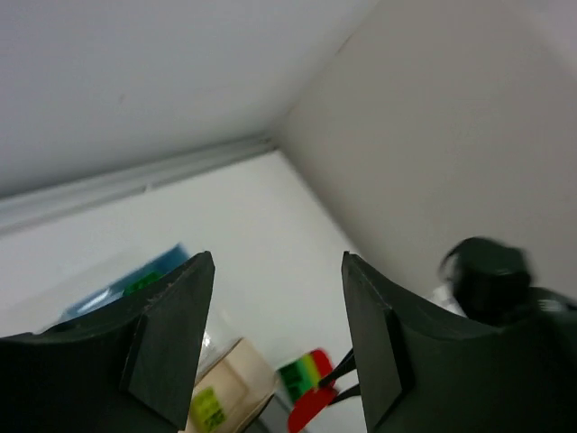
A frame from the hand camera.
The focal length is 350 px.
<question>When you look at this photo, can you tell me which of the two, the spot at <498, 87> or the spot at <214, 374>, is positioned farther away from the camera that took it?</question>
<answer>The spot at <498, 87>.</answer>
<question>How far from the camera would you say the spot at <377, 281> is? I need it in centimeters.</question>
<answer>10.7 cm.</answer>
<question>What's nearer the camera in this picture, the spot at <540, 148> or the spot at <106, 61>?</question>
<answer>The spot at <106, 61>.</answer>
